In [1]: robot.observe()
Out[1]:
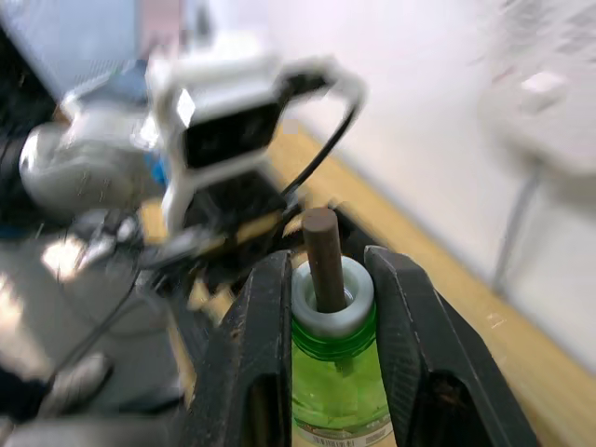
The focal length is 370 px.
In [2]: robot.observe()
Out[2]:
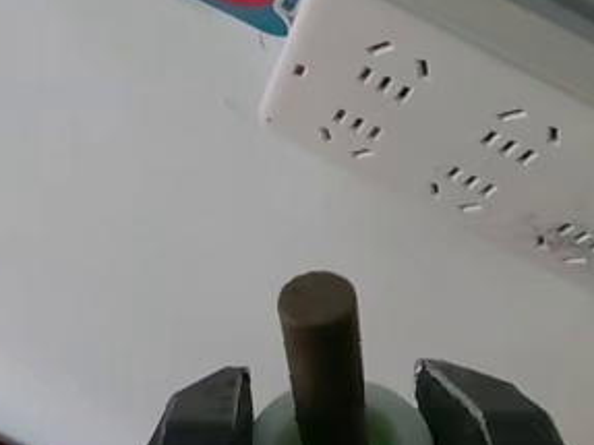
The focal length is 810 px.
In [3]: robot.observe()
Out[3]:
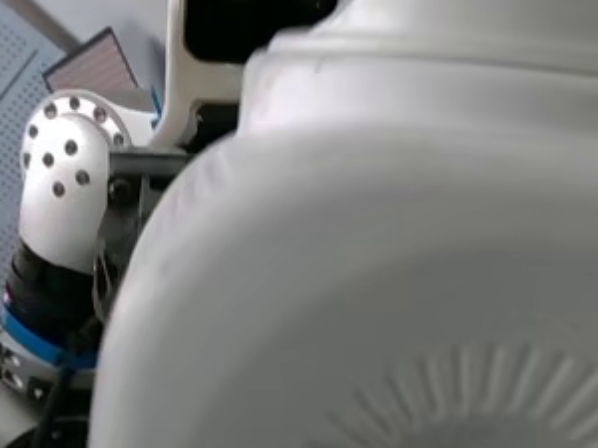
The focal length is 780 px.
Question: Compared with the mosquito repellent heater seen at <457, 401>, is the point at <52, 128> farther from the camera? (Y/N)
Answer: Y.

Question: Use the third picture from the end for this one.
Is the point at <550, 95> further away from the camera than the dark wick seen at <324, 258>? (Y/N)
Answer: Y.

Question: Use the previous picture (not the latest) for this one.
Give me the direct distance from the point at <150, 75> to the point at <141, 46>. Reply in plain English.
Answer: About 17 millimeters apart.

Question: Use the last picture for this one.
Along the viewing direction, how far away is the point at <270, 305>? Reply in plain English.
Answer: Close to 64 millimeters.

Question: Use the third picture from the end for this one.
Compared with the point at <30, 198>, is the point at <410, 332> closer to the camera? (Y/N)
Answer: Y.

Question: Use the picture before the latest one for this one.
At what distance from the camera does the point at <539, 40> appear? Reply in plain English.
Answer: It's about 213 millimeters away.

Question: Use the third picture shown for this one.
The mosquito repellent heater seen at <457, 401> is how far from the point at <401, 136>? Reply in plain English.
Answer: ~23 millimeters

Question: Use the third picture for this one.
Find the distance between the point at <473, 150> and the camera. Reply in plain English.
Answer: 65 millimeters from the camera.

